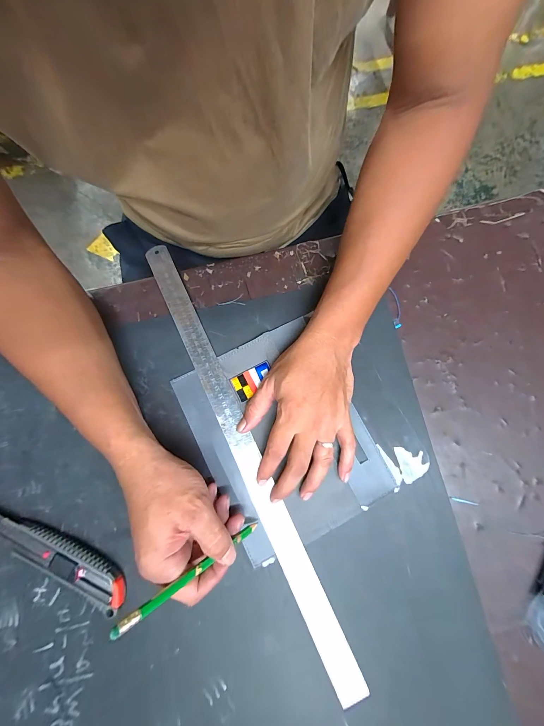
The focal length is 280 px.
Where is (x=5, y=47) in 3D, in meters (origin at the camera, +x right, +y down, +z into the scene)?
(-0.161, -0.190, 0.167)

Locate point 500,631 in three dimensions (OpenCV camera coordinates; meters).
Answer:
(0.228, 0.269, 0.276)

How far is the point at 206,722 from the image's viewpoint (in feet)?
0.858

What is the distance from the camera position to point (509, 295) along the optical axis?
1.124 ft

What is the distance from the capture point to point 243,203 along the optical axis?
0.968 ft

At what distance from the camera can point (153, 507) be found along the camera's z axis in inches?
8.97

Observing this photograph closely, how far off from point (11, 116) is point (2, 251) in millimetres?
103

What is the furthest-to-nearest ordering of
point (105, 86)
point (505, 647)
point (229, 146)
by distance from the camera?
point (505, 647) → point (229, 146) → point (105, 86)

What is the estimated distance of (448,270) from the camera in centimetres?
35.0

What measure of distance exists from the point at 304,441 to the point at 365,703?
253 millimetres

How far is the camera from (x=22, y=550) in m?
0.279

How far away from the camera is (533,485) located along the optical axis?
298mm

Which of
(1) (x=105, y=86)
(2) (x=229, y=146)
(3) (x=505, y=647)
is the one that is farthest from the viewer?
(3) (x=505, y=647)

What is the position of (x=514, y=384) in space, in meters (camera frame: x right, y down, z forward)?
(0.282, 0.024, 0.321)

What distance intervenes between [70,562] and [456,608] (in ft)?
1.285

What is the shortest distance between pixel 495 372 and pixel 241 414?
0.303m

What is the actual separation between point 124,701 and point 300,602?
190 millimetres

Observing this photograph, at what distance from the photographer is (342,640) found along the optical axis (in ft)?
0.897

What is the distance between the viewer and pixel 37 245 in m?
0.283

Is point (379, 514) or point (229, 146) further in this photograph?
point (379, 514)

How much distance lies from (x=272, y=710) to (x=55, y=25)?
0.553 m

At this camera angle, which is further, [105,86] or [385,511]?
[385,511]
